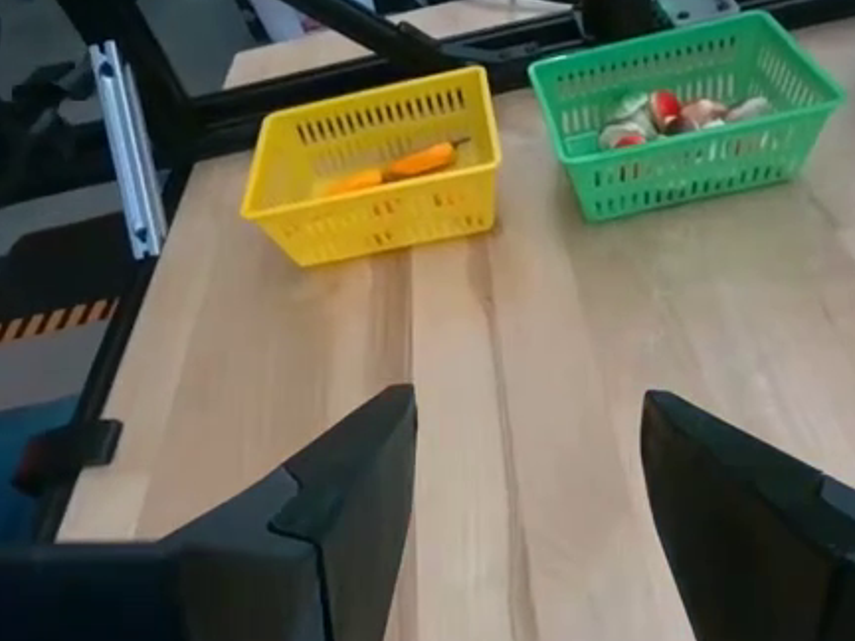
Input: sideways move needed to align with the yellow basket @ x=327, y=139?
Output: 11.4 centimetres left
